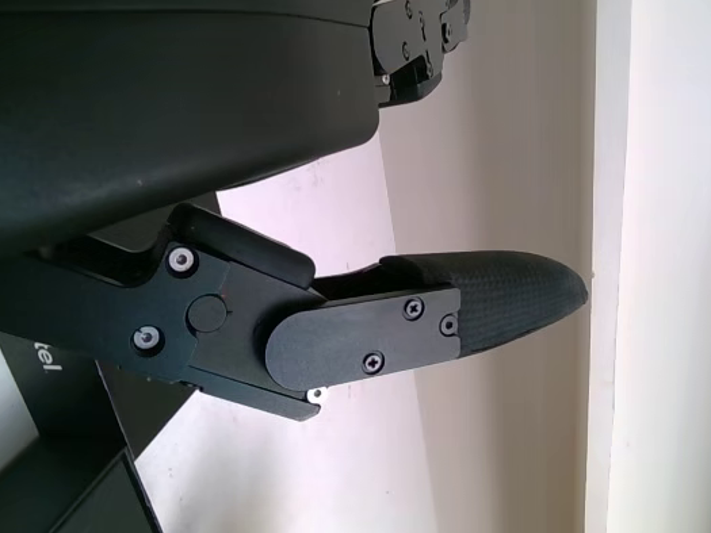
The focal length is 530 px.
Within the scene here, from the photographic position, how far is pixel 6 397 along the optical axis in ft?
0.531

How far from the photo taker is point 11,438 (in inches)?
6.44

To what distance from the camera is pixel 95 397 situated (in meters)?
0.168

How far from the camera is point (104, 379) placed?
0.545 ft

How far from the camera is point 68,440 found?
17.3 centimetres

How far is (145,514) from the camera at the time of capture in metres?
0.178

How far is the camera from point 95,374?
16.5 cm

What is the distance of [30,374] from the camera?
0.542 ft

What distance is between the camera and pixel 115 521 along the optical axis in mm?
164
